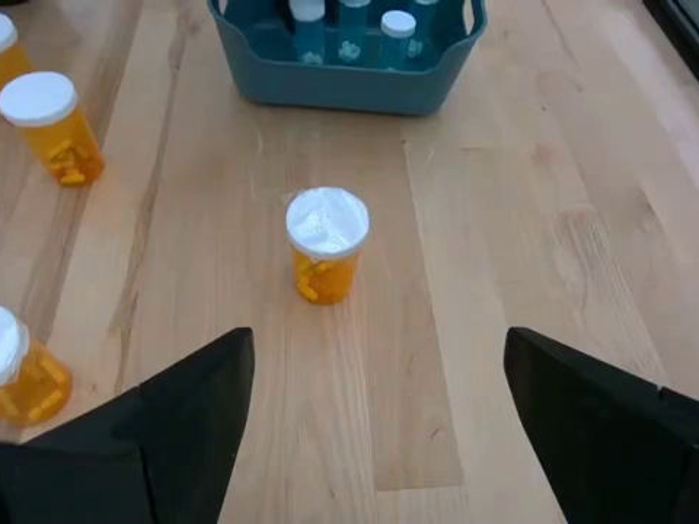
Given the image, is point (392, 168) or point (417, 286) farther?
point (392, 168)

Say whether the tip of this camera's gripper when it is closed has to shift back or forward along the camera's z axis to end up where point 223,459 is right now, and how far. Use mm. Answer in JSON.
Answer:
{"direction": "back", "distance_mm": 25}

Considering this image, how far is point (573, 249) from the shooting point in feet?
1.114

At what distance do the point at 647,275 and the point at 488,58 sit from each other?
9.76 inches

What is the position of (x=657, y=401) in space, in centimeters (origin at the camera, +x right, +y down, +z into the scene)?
(4.5, 2.1, 7.0)

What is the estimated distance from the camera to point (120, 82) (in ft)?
1.288

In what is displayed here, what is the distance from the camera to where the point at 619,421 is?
0.070 m

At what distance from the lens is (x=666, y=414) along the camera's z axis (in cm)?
6.6

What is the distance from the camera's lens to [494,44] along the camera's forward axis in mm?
467

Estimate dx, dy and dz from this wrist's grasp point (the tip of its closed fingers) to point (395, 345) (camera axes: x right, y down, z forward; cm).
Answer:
(2.1, 3.2, 17.9)

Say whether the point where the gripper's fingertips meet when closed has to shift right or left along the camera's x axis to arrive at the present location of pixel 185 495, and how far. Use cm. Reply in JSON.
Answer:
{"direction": "left", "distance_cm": 3.1}

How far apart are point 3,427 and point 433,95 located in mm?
358

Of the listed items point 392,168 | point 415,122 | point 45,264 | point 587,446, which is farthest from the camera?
point 415,122

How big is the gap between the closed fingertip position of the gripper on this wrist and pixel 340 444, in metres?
0.167

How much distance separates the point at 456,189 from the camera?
0.360 metres

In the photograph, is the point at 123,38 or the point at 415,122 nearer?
the point at 415,122

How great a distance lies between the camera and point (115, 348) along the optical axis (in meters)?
0.271

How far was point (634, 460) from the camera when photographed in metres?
0.068

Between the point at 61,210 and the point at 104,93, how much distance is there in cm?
12.3

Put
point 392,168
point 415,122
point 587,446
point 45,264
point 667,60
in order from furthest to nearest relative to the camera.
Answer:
point 667,60 > point 415,122 > point 392,168 > point 45,264 > point 587,446

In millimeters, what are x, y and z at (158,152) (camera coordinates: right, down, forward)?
(-147, -84, 355)

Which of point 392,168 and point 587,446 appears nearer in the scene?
point 587,446

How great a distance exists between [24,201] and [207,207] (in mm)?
128

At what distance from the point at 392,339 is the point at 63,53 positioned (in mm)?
384

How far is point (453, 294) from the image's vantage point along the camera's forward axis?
0.311 m

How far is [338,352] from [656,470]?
0.740 ft

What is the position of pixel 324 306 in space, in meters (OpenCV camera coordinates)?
(-0.017, 0.028, 0.298)
